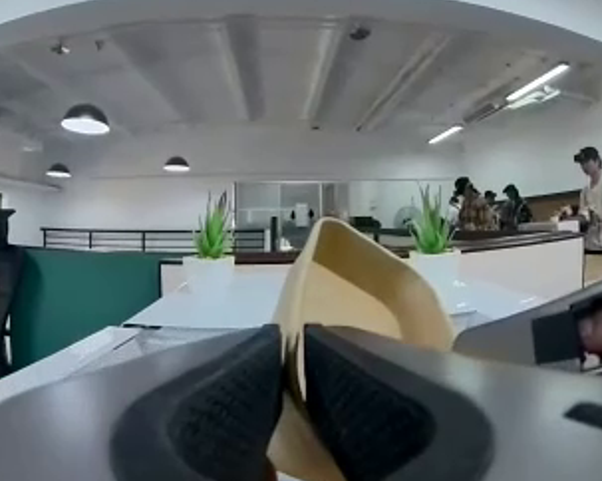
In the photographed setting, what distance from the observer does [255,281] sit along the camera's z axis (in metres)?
0.494

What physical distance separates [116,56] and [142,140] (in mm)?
2745

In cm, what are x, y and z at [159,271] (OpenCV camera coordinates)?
(-47.4, 11.5, 95.9)

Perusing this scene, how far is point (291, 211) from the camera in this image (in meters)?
6.404

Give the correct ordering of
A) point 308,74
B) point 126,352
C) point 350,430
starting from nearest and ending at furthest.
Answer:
point 350,430
point 126,352
point 308,74

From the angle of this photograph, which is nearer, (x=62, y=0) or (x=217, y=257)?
(x=217, y=257)

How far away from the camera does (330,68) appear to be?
12.080 feet

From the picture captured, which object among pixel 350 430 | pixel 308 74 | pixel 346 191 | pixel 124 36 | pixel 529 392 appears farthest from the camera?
pixel 346 191

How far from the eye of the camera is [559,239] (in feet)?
3.708

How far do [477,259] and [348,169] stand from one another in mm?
5124

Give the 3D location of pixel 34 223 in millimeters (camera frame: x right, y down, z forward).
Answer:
(-5598, -123, 5011)

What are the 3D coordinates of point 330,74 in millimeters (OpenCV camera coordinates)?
(453, -2361, 3829)

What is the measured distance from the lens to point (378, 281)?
20.2 centimetres

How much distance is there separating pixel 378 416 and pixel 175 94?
5.123 meters

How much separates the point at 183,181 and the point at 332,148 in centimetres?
319.7

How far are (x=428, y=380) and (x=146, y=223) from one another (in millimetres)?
6640

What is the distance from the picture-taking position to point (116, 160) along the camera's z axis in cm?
546.3

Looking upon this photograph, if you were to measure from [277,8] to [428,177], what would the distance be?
558.6 cm

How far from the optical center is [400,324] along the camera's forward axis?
0.191m

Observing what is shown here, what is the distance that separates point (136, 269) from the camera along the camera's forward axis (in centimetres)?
96.2

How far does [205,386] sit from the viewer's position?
71mm

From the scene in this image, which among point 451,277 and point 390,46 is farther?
point 390,46

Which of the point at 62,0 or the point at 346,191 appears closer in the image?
the point at 62,0
